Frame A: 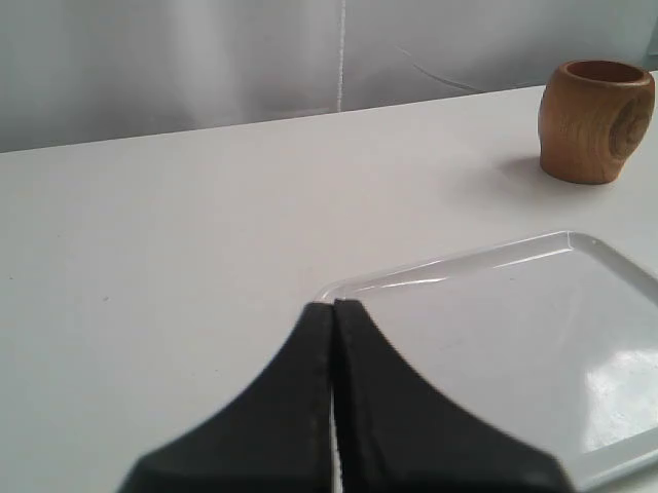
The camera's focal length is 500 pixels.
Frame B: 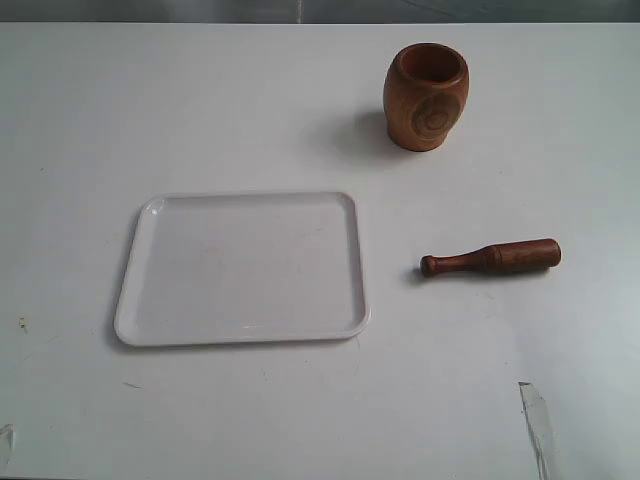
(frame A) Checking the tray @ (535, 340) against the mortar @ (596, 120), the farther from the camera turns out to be the mortar.
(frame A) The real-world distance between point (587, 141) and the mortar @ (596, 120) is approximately 0.8in.
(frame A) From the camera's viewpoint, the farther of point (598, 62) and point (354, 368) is point (598, 62).
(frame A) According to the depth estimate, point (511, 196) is 18.6in from the camera.
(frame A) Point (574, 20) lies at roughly 28.7in from the camera.
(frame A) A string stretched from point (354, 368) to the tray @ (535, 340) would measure 11.0in.
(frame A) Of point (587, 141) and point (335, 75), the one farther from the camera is point (335, 75).
